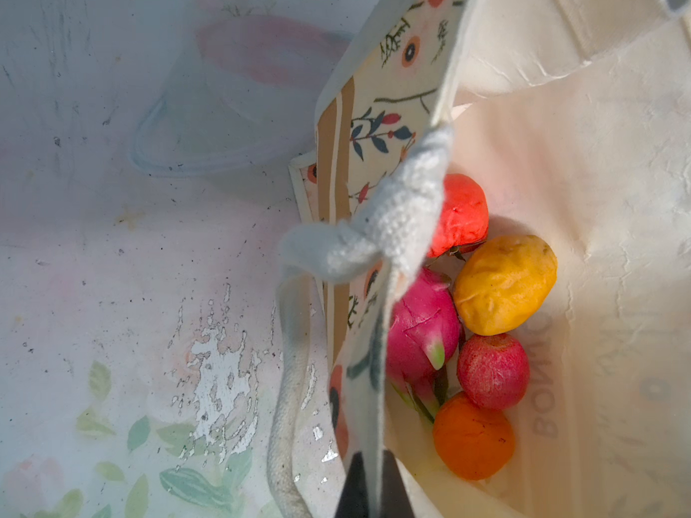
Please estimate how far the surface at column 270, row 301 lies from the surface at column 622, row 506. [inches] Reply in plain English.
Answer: Roughly 12.1 in.
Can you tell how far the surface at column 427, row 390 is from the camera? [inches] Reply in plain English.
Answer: 10.9 in from the camera.
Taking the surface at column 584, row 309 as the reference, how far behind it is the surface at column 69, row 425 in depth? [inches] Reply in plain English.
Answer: 2.1 in, approximately.
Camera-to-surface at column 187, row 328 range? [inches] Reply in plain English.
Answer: Around 12.5 in.
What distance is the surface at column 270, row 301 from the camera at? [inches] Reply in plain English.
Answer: The surface at column 270, row 301 sits about 13.2 in away.
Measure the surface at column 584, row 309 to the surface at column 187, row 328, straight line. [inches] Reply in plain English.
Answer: About 13.1 in.
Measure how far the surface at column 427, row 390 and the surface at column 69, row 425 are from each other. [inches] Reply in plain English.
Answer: Just about 11.6 in.
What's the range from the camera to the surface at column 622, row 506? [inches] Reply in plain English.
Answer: It's about 8.0 in away.
